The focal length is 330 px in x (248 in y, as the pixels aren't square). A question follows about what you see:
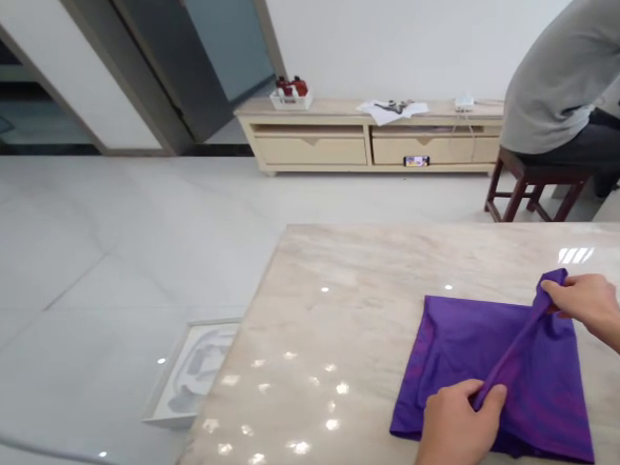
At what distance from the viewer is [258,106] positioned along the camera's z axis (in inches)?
76.49

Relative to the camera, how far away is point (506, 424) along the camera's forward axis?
28.4cm

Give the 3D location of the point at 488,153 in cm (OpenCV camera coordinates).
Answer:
(101.4, -62.1, 181.5)

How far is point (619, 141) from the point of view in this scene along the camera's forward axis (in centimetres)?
94.6

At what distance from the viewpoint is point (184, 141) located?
9.184 feet

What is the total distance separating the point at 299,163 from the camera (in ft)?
6.932

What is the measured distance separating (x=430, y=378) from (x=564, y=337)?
244 millimetres

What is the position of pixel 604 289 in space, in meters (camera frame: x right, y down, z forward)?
(0.357, 0.086, 0.311)

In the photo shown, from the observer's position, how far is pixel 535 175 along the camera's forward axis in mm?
1099

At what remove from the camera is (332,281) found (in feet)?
2.198

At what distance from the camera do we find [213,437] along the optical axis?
437mm

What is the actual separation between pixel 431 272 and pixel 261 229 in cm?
153.9

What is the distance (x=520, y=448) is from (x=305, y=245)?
63.9 centimetres

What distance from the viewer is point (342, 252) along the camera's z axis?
0.751m

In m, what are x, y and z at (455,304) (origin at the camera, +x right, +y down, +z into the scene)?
(0.260, 0.171, 0.540)
